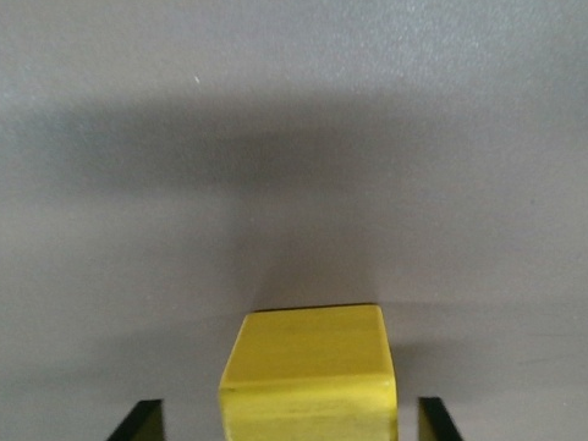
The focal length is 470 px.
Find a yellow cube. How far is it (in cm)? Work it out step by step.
Pixel: (307, 390)
Edges: (223, 419), (396, 408)
Size in pixels = √((396 - 223)² + (419 - 408)²) = 173 px
True size ≈ 4.9 cm
Distance from the camera = focal length · true size / size in pixels = 470 · 4.9 / 173 = 13.3 cm
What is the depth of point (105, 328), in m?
0.18
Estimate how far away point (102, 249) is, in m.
0.17
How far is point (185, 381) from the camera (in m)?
0.19
